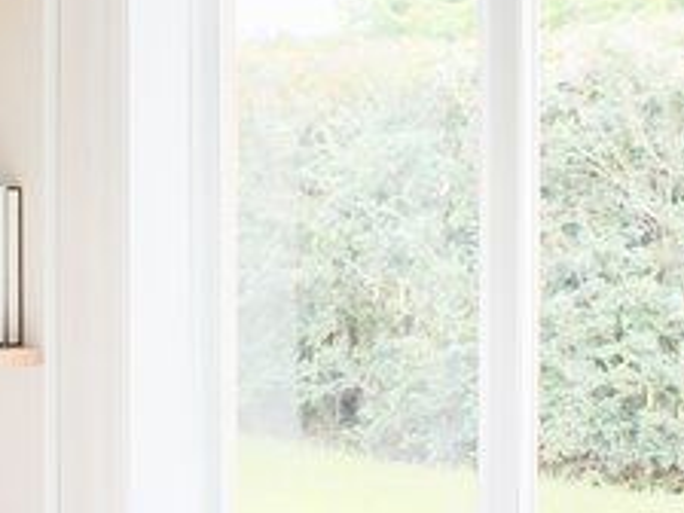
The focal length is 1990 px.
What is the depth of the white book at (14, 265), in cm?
282.2
